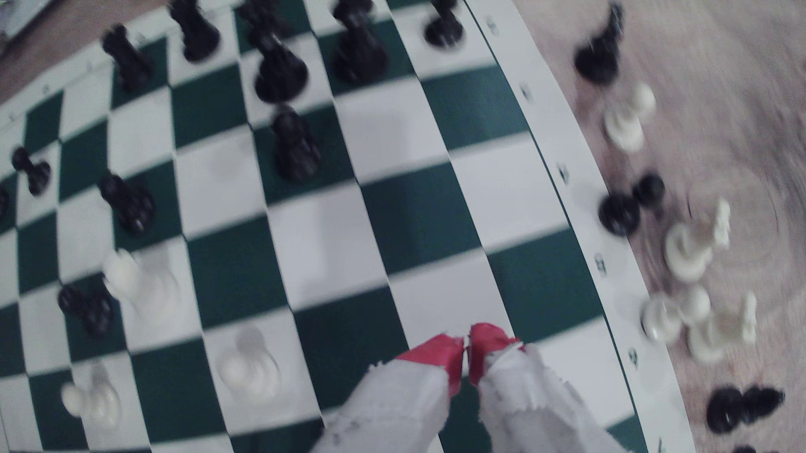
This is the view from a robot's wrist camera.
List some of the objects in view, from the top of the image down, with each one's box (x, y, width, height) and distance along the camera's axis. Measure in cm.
green and white chessboard: [0, 0, 694, 453], 19.9 cm
black chess piece: [168, 0, 52, 62], 20.0 cm
black chess piece: [332, 0, 57, 84], 19.8 cm
black chess piece: [425, 0, 39, 48], 20.9 cm
black chess piece: [574, 1, 49, 84], 20.9 cm
black chess piece: [102, 24, 52, 68], 19.7 cm
white chess piece: [604, 83, 52, 70], 20.4 cm
black chess piece: [271, 107, 50, 76], 19.0 cm
black chess piece: [12, 147, 39, 49], 18.3 cm
black chess piece: [632, 172, 33, 36], 17.4 cm
black chess piece: [98, 174, 57, 62], 17.7 cm
black chess piece: [598, 193, 42, 44], 18.9 cm
white chess piece: [665, 198, 65, 85], 18.1 cm
white chess piece: [103, 250, 76, 74], 16.9 cm
white chess piece: [641, 285, 70, 59], 18.3 cm
black chess piece: [58, 286, 56, 53], 16.8 cm
white chess piece: [688, 292, 69, 71], 17.1 cm
white chess piece: [218, 348, 63, 57], 16.0 cm
white chess piece: [61, 383, 60, 46], 15.1 cm
black chess piece: [706, 387, 37, 47], 16.4 cm

